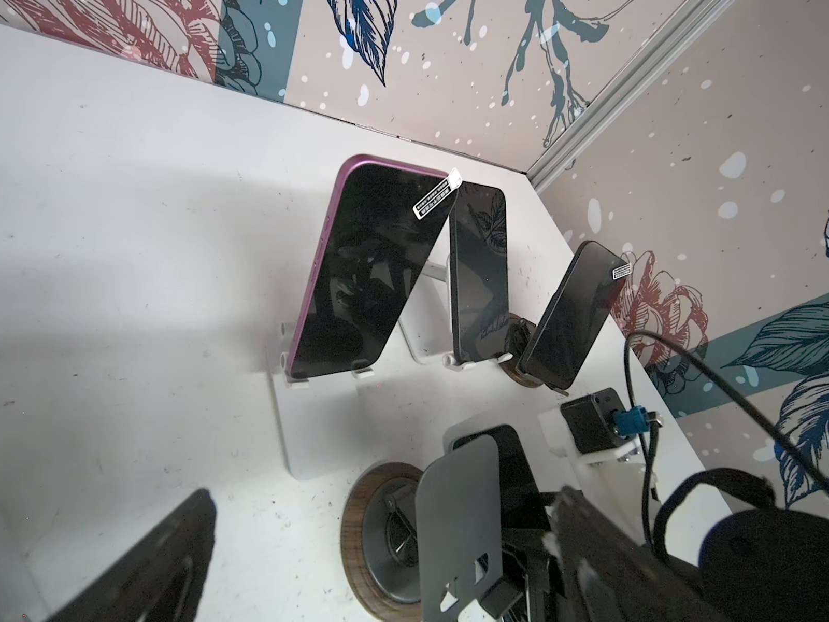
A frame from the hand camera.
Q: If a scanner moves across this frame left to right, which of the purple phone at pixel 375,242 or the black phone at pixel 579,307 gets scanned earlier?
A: the purple phone
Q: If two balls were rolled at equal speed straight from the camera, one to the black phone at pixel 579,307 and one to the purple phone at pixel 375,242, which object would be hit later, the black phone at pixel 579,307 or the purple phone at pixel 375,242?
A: the black phone
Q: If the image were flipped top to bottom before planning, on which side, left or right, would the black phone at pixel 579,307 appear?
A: right
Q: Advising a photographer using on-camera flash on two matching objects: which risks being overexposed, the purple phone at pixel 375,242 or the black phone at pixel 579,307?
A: the purple phone
